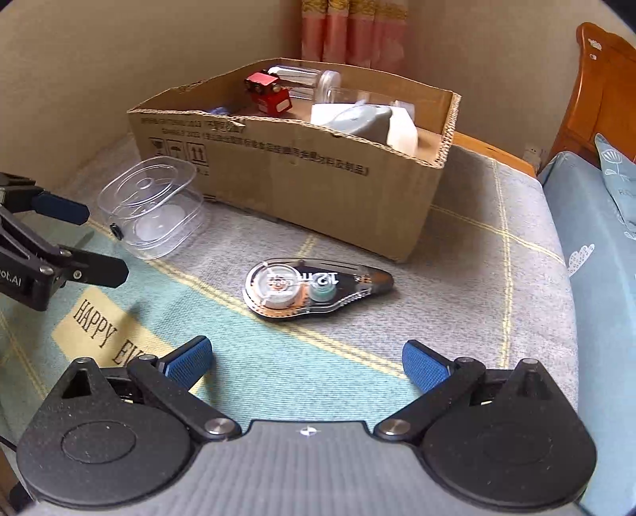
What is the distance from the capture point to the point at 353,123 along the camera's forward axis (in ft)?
0.520

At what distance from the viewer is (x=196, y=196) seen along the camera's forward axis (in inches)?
9.15

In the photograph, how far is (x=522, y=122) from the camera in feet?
3.025

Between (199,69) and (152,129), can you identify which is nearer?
(152,129)

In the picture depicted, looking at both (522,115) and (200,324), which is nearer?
(200,324)

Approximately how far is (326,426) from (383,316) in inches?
4.67

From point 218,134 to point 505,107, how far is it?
1.342 meters

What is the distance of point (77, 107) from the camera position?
254 millimetres

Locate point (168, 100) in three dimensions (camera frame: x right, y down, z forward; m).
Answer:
(-0.135, -0.168, 0.231)

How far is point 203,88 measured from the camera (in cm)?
26.2

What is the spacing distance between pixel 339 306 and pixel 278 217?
84 mm

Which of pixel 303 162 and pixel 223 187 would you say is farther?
pixel 223 187

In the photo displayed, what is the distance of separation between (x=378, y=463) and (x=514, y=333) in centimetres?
16.9

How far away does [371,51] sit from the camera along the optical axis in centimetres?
66.6

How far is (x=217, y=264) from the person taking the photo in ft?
0.627

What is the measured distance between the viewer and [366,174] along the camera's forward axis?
153 mm

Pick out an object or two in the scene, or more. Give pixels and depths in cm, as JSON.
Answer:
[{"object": "cardboard box", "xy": [294, 166], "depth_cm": 17.2}, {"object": "correction tape dispenser", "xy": [313, 287], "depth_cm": 16.7}, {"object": "blanket", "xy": [456, 285], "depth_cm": 18.4}]

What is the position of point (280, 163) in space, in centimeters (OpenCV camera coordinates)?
(-1.7, -6.8, 17.5)
